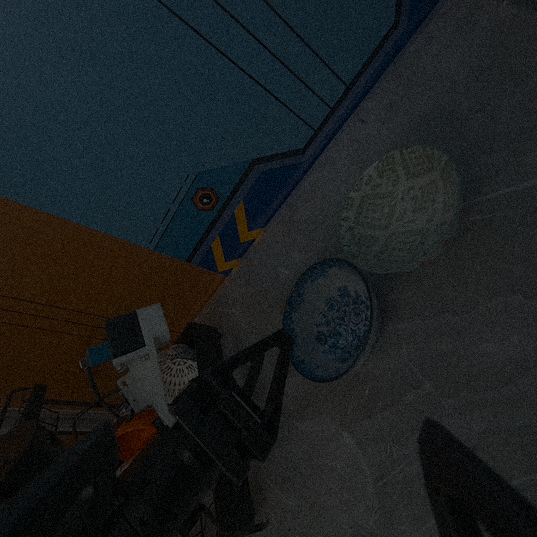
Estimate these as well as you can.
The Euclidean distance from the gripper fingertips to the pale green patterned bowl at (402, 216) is 29.3 cm.
